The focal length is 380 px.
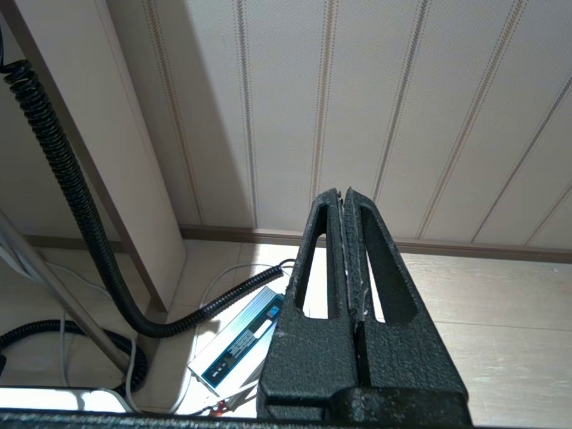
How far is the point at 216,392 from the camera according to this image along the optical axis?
651mm

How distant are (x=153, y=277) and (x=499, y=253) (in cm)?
72.9

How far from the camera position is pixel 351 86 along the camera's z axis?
1.923 ft

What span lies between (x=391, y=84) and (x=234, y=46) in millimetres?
240

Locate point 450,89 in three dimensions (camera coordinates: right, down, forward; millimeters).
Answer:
(248, -188, 563)

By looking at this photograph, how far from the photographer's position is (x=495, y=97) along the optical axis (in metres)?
0.559

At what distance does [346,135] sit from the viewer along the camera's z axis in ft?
2.152

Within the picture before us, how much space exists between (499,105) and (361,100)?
210 mm

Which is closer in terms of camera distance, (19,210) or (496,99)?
(496,99)

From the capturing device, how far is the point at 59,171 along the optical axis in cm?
42.3

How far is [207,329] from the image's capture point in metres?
0.776

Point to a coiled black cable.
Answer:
(73,197)

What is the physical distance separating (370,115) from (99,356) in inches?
26.13

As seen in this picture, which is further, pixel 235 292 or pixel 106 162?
pixel 235 292

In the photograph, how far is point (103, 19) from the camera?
0.510 metres

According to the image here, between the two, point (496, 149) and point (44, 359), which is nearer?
point (496, 149)

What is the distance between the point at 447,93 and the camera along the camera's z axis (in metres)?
0.567

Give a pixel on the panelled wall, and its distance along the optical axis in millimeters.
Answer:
(460, 119), 596 millimeters

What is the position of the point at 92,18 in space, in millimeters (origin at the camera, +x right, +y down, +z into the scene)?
(-237, -241, 482)

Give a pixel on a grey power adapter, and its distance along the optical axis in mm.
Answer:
(241, 342), 701 mm
